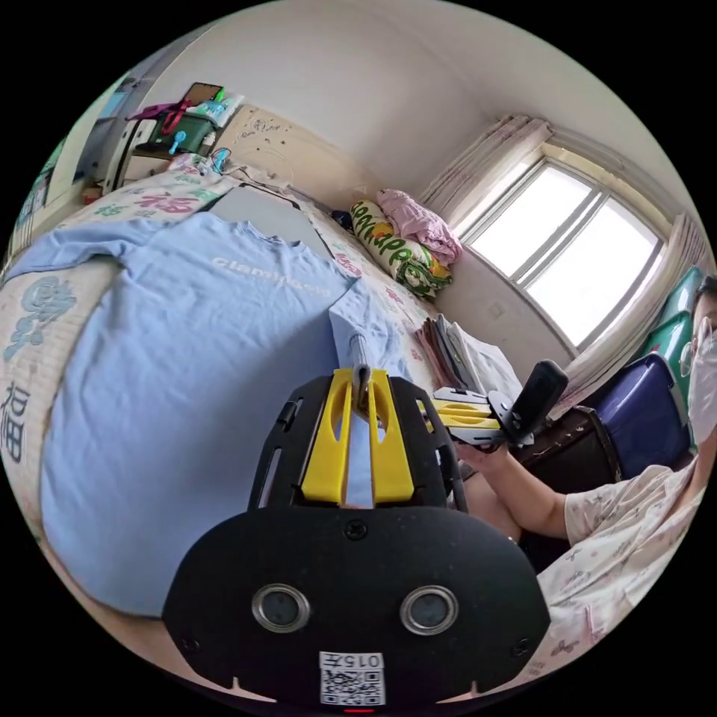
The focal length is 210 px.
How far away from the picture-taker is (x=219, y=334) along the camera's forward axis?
0.35 meters

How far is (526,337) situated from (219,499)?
2.31 metres

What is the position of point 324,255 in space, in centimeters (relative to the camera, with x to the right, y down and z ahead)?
(-19.1, -59.6, 103.1)

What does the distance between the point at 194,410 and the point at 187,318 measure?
197 mm

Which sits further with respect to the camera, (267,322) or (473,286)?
(473,286)

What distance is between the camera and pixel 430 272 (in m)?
2.01

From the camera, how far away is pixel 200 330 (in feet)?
1.06

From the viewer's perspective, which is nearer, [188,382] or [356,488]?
[188,382]

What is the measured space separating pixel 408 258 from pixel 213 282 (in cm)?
181.1

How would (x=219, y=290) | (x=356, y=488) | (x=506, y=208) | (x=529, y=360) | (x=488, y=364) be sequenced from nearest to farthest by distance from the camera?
1. (x=356, y=488)
2. (x=219, y=290)
3. (x=488, y=364)
4. (x=529, y=360)
5. (x=506, y=208)

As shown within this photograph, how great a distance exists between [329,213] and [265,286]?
2.68 meters

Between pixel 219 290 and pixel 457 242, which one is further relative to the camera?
pixel 457 242

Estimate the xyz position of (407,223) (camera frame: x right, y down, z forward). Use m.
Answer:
(0.466, -1.398, 1.761)

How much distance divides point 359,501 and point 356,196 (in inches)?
135.08

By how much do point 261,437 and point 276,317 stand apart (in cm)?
30.0

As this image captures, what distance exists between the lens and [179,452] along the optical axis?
0.642ft

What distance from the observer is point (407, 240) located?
5.876ft

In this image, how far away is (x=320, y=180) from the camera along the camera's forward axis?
213.3 centimetres

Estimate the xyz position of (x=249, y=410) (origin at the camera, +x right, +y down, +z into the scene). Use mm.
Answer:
(-175, 71, 303)

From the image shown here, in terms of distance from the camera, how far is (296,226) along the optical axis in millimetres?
1132

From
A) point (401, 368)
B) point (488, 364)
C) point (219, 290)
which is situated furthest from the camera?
point (488, 364)

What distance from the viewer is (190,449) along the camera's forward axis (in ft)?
0.68

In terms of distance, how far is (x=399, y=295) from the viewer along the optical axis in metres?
1.61
